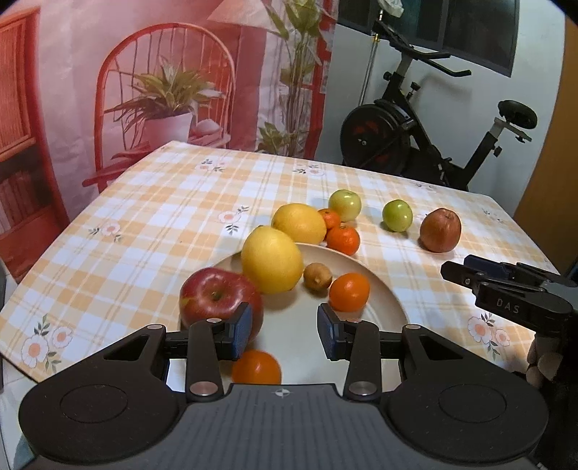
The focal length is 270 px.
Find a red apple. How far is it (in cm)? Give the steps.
Position in the image: (211, 293)
Opposite edges: (179, 293), (263, 311)
Size in the image = sqrt((263 - 179)**2 + (311 - 293)**2) = 86 px
Actual size ~ 6.1 cm
Depth = focal length * actual size / size in the image = 270 * 6.1 / 86 = 19.2 cm
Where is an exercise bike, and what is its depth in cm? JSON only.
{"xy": [376, 132], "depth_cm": 133.8}
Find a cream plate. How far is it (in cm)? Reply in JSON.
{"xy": [288, 335], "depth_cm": 22.4}
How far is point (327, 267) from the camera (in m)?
0.282
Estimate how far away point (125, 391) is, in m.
0.052
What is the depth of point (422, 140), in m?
1.160
